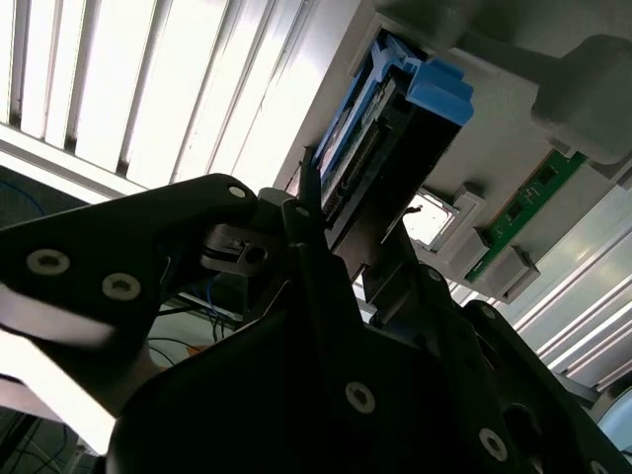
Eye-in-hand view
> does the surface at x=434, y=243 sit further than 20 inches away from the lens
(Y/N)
N
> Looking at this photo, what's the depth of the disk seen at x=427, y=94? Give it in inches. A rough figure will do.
About 4 inches from the camera.
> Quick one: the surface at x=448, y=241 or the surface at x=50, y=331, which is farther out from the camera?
The surface at x=448, y=241 is farther.
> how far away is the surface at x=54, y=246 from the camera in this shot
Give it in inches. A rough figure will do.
The depth is 3 inches.
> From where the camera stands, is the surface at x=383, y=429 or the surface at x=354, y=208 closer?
The surface at x=383, y=429 is closer.
